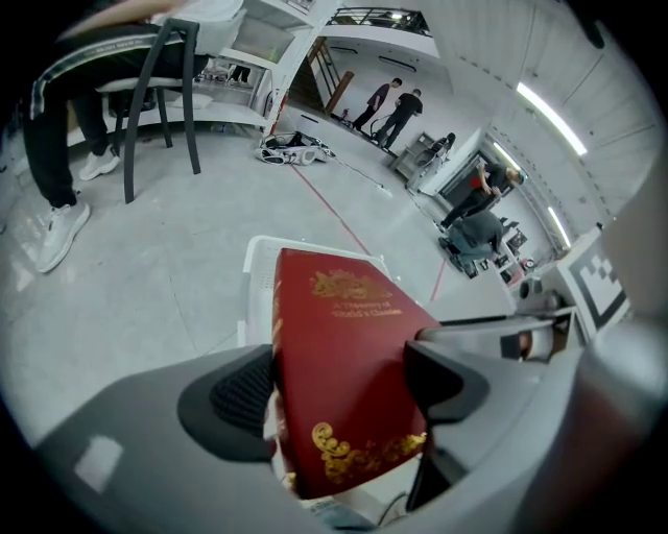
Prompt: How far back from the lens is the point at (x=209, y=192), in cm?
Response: 51.4 centimeters

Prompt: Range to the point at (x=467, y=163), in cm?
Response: 408.9 centimeters

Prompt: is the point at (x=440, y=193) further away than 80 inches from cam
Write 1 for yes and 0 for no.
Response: 1

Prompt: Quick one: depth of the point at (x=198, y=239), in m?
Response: 0.404 meters

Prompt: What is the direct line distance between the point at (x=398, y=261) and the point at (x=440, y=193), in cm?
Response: 630.5 centimeters

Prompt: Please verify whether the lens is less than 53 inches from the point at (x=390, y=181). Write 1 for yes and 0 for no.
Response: 0

